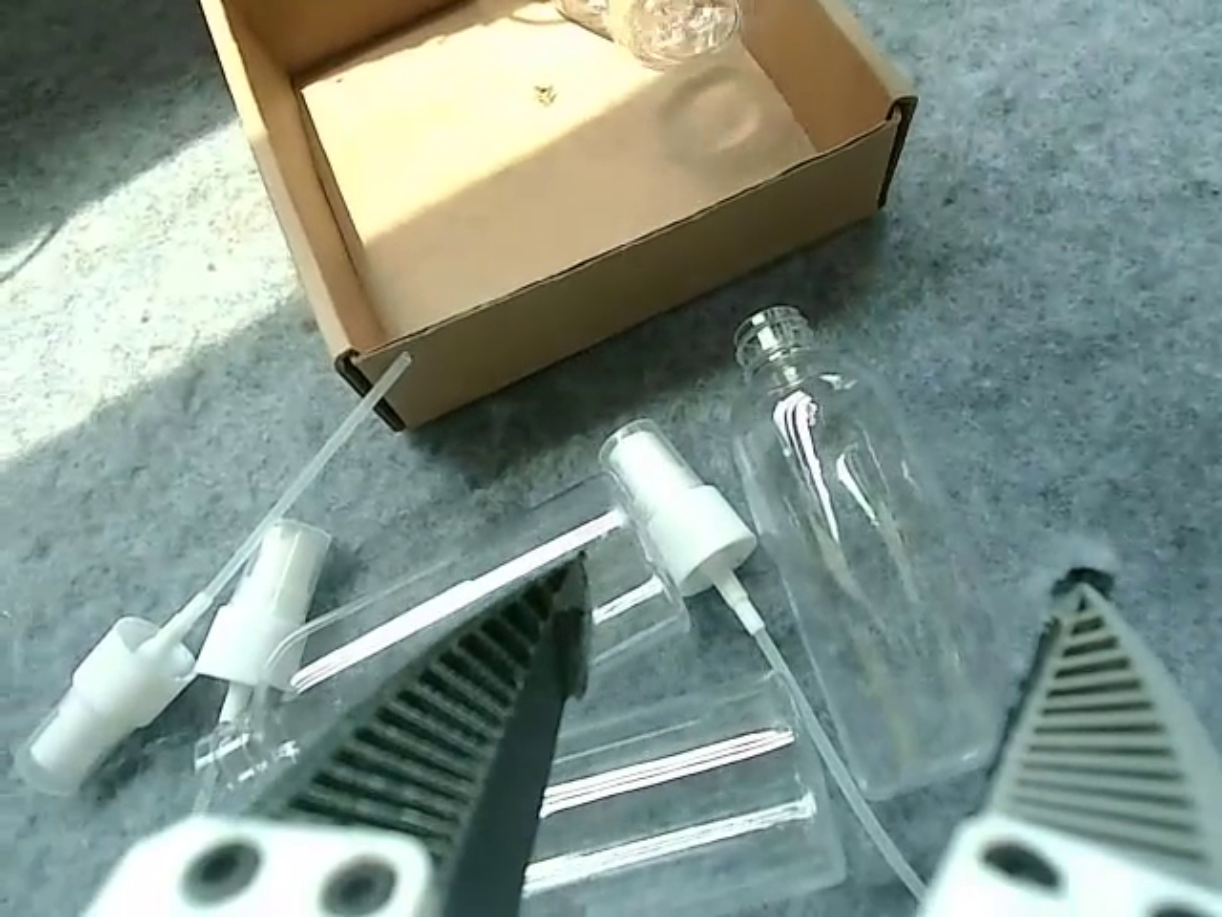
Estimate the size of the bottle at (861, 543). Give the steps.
True span ≈ 12.3 cm
Edge pixels: (771, 310), (951, 773)
Span in the image = sqrt((951 - 771)^2 + (773 - 310)^2) = 497 px
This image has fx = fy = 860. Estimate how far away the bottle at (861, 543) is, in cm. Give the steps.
Distance = focal length * true span / span in the image = 860 * 12.3 / 497 = 21.3 cm
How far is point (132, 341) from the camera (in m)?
0.266
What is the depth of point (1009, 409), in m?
0.217
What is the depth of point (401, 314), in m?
0.253
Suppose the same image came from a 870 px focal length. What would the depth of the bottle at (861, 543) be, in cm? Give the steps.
Distance = focal length * true span / span in the image = 870 * 12.3 / 497 = 21.5 cm
